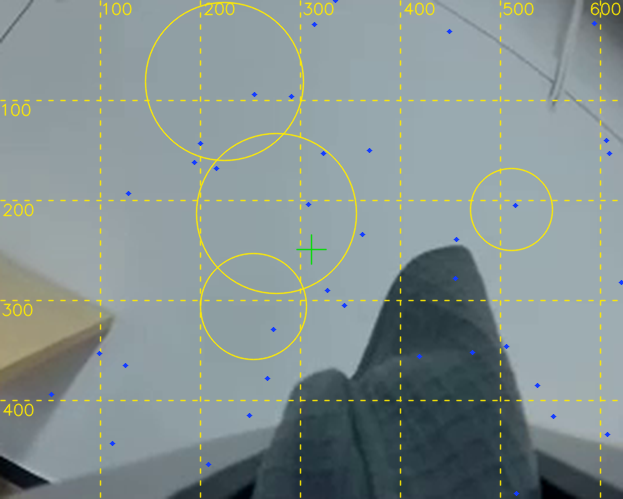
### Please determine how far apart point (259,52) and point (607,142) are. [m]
1.385

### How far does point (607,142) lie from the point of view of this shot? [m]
1.116

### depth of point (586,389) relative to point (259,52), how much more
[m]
0.181

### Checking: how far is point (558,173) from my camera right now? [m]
1.075

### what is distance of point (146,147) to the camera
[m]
0.898

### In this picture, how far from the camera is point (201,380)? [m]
0.924

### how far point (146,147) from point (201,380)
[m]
0.620

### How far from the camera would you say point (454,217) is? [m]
1.017

